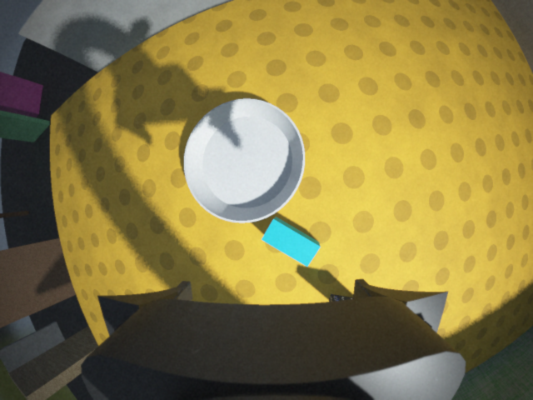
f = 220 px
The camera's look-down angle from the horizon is 80°.
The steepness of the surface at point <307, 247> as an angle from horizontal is 0°.
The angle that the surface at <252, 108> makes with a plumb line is 30°.
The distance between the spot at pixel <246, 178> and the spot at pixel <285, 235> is 0.08 m.
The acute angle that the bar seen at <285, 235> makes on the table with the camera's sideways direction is 30°.
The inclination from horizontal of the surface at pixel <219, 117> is 60°.
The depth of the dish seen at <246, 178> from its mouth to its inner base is 0.02 m.
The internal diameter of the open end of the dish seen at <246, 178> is 0.14 m.
